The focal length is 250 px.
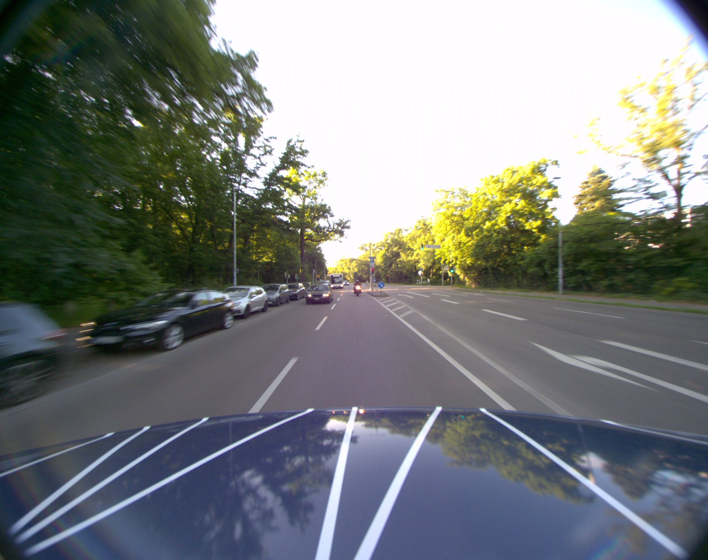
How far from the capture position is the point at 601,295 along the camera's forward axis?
15.7 metres

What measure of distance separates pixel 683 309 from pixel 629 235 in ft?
29.4

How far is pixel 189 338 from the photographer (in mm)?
7040

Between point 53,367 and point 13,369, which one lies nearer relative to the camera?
point 13,369

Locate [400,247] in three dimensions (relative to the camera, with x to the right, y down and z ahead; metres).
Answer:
(13.62, -10.56, 74.28)

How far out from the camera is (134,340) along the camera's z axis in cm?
531

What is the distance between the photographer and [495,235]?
81.9 ft

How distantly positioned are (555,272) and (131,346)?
24.9 metres

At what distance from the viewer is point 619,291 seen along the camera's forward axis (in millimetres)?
16114

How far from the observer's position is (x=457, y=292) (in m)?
23.7

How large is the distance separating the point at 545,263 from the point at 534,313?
14.0 metres

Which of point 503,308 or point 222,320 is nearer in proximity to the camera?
point 222,320

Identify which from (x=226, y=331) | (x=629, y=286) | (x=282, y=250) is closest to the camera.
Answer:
(x=226, y=331)

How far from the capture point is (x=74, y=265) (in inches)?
324

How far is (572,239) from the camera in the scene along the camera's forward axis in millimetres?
17728

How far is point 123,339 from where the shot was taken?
5.31m

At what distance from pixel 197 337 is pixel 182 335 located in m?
0.96

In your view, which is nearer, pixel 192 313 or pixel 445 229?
pixel 192 313

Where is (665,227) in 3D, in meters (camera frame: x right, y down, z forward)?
(18.17, -3.25, 14.58)

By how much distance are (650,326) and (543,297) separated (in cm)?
983

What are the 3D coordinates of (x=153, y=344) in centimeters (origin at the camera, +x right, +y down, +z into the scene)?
(-450, 137, 554)

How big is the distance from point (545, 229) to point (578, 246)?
901 cm

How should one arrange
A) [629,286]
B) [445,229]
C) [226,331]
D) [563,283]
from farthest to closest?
[445,229], [563,283], [629,286], [226,331]
